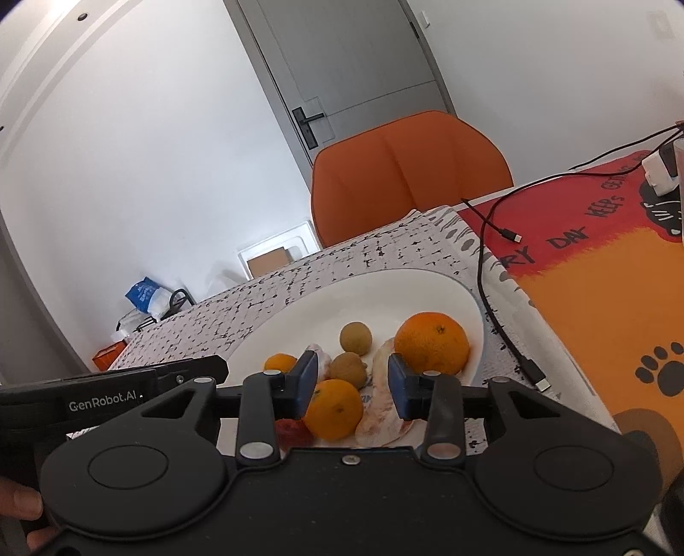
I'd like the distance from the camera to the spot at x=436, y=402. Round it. 8 cm.
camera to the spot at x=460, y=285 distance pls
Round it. 22 cm.
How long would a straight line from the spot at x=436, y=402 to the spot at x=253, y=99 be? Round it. 176 cm.
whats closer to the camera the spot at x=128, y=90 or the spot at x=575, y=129 The spot at x=575, y=129.
